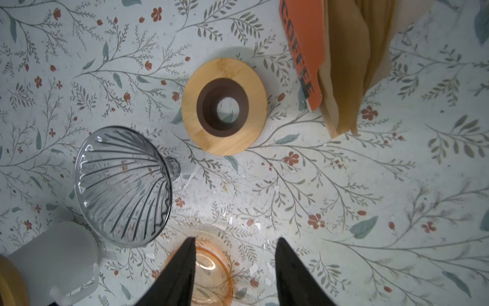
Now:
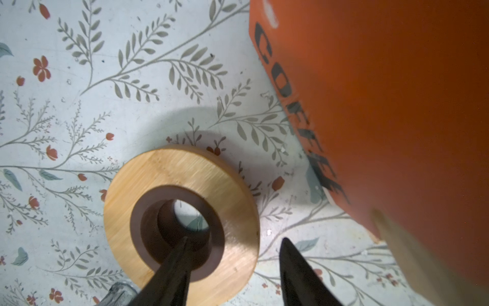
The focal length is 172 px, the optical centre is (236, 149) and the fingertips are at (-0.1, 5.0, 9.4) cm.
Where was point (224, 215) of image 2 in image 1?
[250, 97]
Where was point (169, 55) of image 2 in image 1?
[233, 16]
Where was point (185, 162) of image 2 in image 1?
[236, 65]
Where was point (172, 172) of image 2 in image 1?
[227, 70]
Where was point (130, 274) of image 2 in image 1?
[189, 132]
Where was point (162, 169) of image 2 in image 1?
[223, 69]
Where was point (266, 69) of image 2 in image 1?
[284, 28]
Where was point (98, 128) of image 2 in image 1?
[182, 53]
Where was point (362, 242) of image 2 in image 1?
[324, 138]
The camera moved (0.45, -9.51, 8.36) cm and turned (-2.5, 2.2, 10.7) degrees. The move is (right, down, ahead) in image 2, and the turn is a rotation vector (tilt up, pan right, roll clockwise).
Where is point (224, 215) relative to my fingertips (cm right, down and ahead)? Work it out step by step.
Match in image 1: (250, 97)
Lens distortion: small
With the camera's turn undone = (250, 97) rotated by (2.5, -2.2, -10.7) degrees = (233, 88)
Disparity in y = 88 − 215 = -127 px
Pixels from centre = 88 − 149 = -61 px
Depth = (focal length × move down − pixels from centre × move ahead) / disparity = (172 × (-9.51) − (-61) × 8.36) / (-127) = (-1635.72 − (-509.96)) / (-127) = -1125.76 / (-127) = 8.9 cm
Right of the camera ≈ -0.6 cm
Down from the camera ≈ 3.2 cm
From the fingertips = (right, down, depth) − fingertips = (-0.6, 3.2, 8.9) − (-0.1, 5.0, 9.4) = (-0.5, -1.8, -0.5) cm
Between the fingers? no
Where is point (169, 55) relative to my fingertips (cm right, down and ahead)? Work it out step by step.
Match in image 1: (233, 16)
Lens distortion: small, but non-square pixels can throw off triangulation
Depth by eye ≈ 11.1 cm
Right of the camera ≈ -4.3 cm
Down from the camera ≈ -5.7 cm
From the fingertips = (right, down, depth) − fingertips = (-4.3, -5.7, 11.1) − (-0.1, 5.0, 9.4) = (-4.2, -10.7, 1.7) cm
Between the fingers? no
